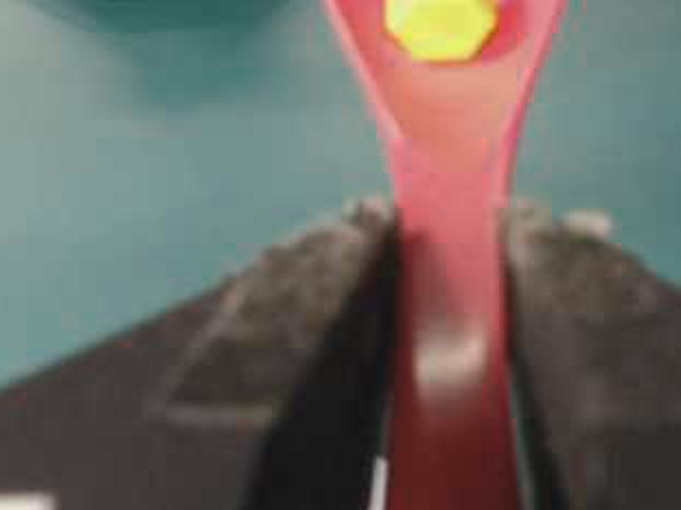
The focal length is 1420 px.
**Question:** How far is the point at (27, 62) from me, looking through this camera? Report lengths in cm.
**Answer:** 62.5 cm

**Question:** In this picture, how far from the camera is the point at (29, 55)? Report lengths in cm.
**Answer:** 62.8 cm

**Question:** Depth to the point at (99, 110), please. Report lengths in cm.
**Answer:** 60.4 cm

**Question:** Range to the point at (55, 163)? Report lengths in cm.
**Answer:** 58.8 cm

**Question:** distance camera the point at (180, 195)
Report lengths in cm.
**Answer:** 57.2 cm

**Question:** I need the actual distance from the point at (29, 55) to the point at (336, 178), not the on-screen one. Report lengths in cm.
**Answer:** 15.4 cm

